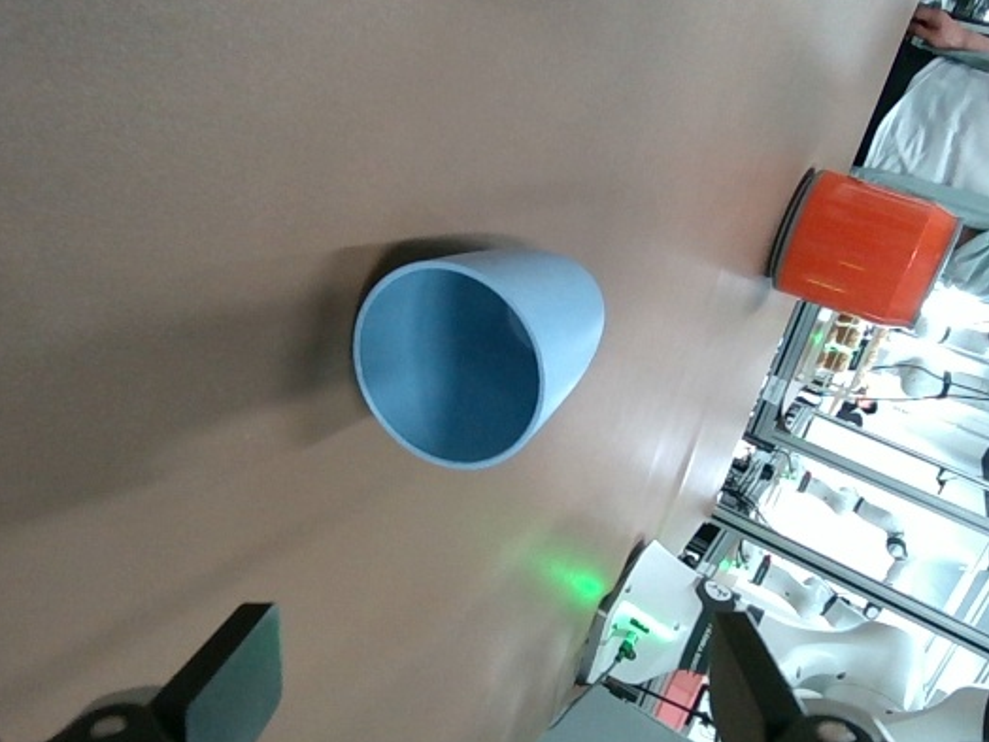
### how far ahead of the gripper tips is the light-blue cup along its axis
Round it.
18 centimetres

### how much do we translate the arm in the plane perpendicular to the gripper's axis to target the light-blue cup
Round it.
left: 2 centimetres; up: 6 centimetres

